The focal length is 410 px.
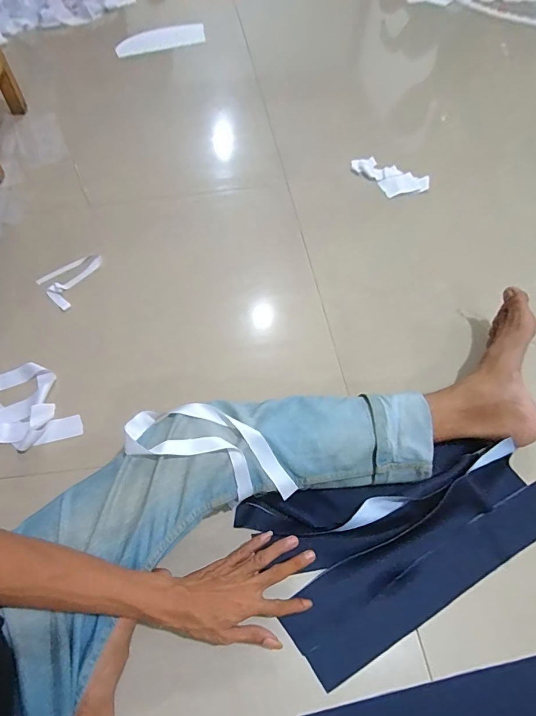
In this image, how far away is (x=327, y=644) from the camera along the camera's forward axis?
0.440m

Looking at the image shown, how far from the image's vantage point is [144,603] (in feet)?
1.202

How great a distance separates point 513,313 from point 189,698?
2.246 feet

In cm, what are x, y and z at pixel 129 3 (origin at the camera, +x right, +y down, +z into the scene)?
(-52.4, -122.7, 169.0)

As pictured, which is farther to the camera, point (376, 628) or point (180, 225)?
point (180, 225)

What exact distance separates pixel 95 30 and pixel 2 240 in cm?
110.1

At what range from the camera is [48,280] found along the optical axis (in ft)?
2.526

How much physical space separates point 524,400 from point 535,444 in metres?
0.070

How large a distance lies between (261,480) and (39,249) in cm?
67.8

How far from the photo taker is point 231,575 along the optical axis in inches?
17.15

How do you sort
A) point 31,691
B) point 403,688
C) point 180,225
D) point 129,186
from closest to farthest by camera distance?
point 31,691 → point 403,688 → point 180,225 → point 129,186

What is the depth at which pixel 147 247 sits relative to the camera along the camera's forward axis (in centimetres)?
83.4

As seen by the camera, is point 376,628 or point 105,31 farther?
point 105,31

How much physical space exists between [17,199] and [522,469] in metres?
1.086

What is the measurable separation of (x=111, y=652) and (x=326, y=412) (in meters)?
0.389

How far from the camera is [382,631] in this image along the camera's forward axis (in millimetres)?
454

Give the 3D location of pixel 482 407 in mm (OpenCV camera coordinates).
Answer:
(285, 79, 600)

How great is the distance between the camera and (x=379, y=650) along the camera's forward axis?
441 mm

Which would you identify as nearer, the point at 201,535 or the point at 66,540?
the point at 66,540

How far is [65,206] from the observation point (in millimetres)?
883

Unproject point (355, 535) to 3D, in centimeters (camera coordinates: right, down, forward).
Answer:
(11.0, 23.3, 50.9)

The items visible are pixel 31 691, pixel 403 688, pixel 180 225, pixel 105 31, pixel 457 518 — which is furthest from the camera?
pixel 105 31

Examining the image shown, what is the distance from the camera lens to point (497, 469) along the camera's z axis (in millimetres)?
592
